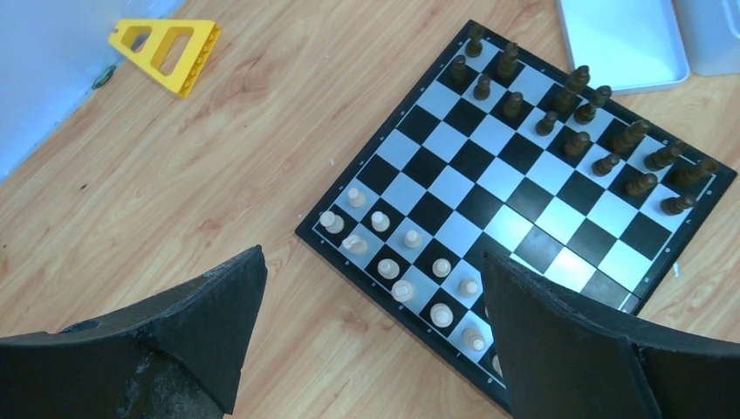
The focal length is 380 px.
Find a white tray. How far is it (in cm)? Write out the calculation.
Position in the image: (623, 35)
Endpoints: (567, 49), (680, 39)
Span in pixels = sqrt((680 - 567)^2 + (49 - 39)^2) = 113 px
Physical span ≈ 11.1 cm
Distance from the camera = focal length * physical span / span in pixels = 380 * 11.1 / 113 = 37.3 cm
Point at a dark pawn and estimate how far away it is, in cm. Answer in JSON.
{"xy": [681, 202], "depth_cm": 30.6}
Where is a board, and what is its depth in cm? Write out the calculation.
Position in the image: (471, 181)
Endpoints: (392, 113), (641, 307)
Span in pixels = sqrt((641 - 392)^2 + (307 - 113)^2) = 316 px
Physical span ≈ 28.0 cm
Distance from the camera = focal length * physical span / span in pixels = 380 * 28.0 / 316 = 33.7 cm
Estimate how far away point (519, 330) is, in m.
0.110
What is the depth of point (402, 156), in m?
0.368
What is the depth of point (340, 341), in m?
0.355
